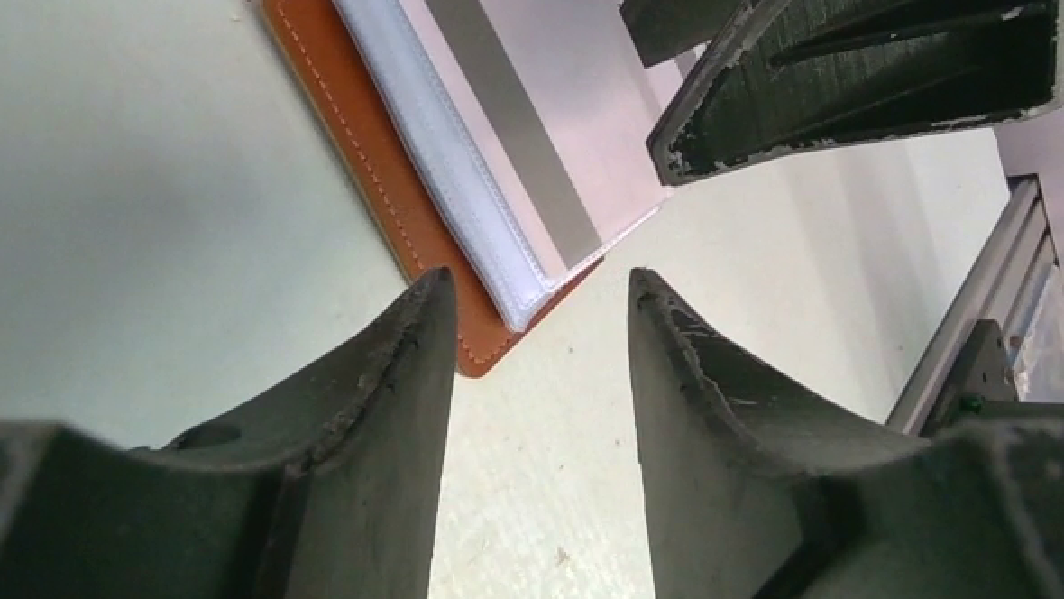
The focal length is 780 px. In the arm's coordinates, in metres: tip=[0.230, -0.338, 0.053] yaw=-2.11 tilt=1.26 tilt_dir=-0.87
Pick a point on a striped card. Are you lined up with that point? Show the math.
Striped card: pixel (520, 92)
Going straight down, the gripper lands at: (394, 304)
Error right in the picture ≈ 0.028 m
Error up in the picture ≈ 0.057 m
Picture right, in the arm's axes = (cos(yaw), sin(yaw)) = (cos(-2.11), sin(-2.11)) = (-0.513, -0.858)
Picture up, in the arm's axes = (-sin(yaw), cos(yaw)) = (0.858, -0.513)
Move = error right × picture right + error up × picture up = 0.028 × (-0.513, -0.858) + 0.057 × (0.858, -0.513) = (0.035, -0.053) m
New position = tip + move = (0.230, -0.338) + (0.035, -0.053) = (0.265, -0.391) m
Distance to move = √(0.035² + (-0.053)²) = 0.064 m
Lined up (within 0.02 m)? 0.064 ≥ 0.02, so no
